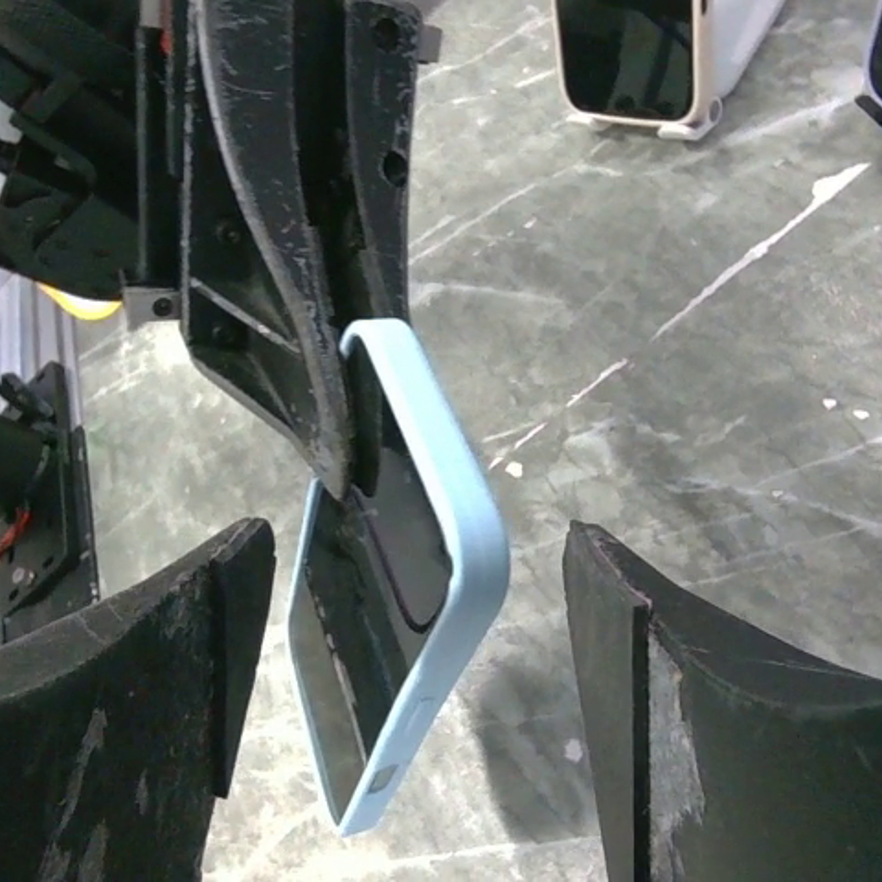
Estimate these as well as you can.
The left/right displacement of the white-cased phone at column 658, row 56 relative to the tool tip is 3.5 in right.
The remaining forward travel before the fingers are even with the white-cased phone at column 658, row 56 is 9.7 in.
